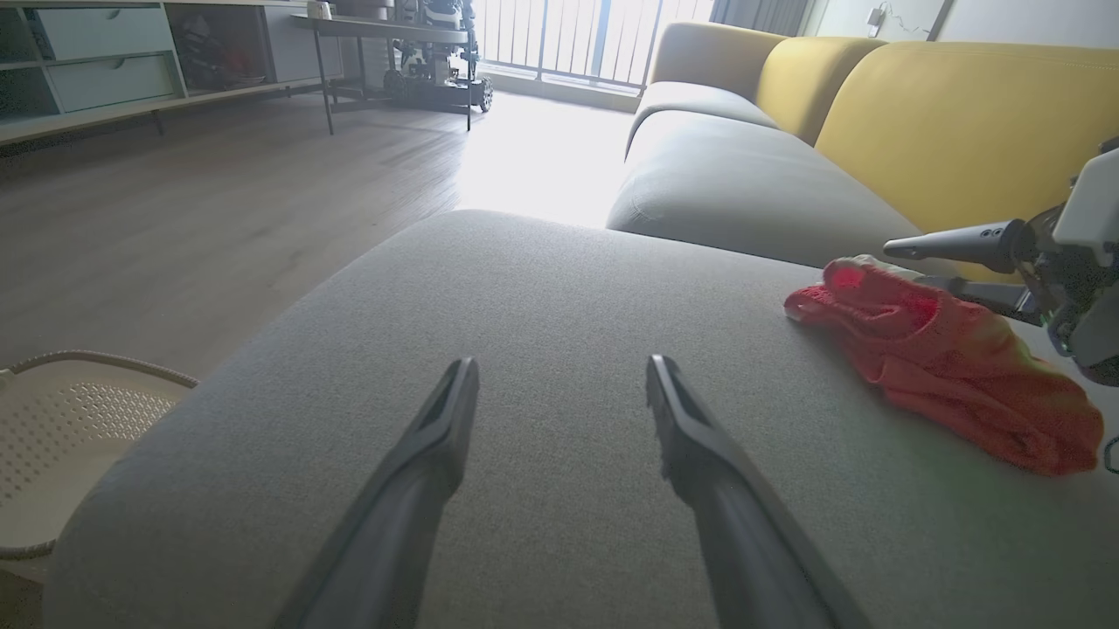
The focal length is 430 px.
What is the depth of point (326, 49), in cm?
209.4
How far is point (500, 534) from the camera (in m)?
0.215
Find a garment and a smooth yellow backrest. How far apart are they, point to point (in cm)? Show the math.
Garment: pixel (943, 366), depth ≈ 28.4 cm
Smooth yellow backrest: pixel (943, 123), depth ≈ 77.2 cm
Gap across the image ≈ 60.4 cm
Depth gap = 77.2 - 28.4 = 48.8 cm
Total distance = √(gap across the image² + depth gap²) = √(60.4² + 48.8²) = 77.7 cm
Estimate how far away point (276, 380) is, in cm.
29.0
